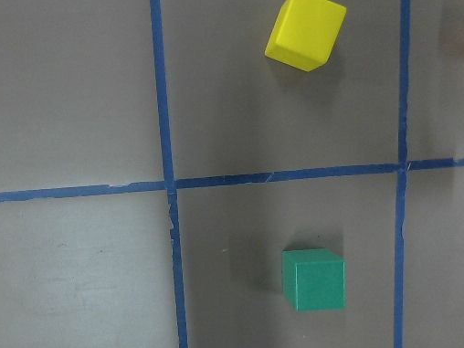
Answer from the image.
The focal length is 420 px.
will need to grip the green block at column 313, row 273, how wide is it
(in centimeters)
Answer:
6.2 centimeters
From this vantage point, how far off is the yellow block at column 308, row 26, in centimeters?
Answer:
36.9 centimeters
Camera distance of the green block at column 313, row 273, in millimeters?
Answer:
408 millimeters
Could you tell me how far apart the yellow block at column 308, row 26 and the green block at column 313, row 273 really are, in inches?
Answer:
8.8 inches
